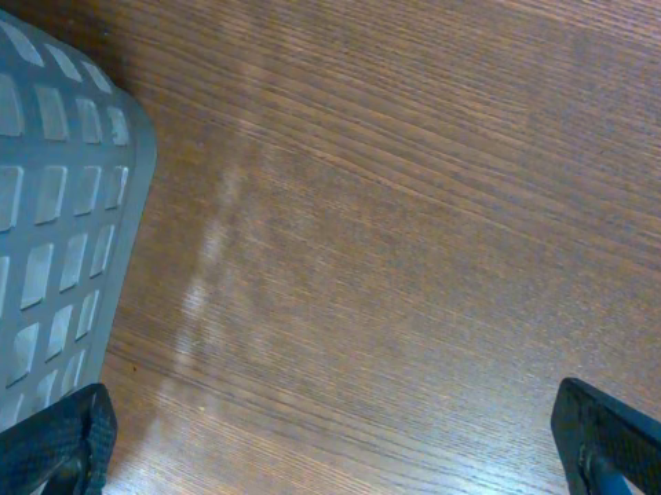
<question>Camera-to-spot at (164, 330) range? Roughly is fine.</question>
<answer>About 288 mm.</answer>
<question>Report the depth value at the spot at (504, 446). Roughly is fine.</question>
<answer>About 259 mm.</answer>
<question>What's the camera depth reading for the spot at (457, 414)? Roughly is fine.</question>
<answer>About 261 mm.</answer>
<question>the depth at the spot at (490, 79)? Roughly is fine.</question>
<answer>About 229 mm.</answer>
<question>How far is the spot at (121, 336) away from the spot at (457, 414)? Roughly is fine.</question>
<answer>About 219 mm.</answer>
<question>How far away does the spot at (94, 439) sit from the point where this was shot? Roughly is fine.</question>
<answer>About 88 mm.</answer>
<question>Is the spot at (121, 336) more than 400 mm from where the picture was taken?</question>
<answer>No.</answer>
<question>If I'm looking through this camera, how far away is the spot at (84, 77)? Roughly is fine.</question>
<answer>About 194 mm.</answer>
